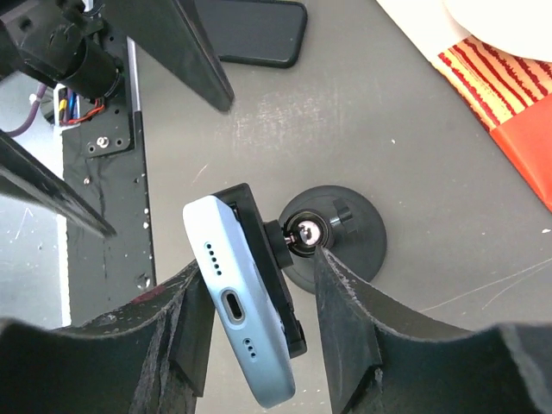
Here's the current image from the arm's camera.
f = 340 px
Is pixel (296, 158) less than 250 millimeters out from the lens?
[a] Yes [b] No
[b]
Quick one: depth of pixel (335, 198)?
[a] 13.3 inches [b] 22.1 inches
[a]
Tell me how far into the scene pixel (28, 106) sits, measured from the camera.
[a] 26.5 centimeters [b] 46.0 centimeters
[b]
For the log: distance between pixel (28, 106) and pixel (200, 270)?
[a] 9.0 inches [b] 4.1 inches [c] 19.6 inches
[c]
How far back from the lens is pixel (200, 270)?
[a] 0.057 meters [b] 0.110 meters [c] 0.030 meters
[b]
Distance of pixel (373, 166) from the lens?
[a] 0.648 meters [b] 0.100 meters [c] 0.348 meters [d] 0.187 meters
[c]
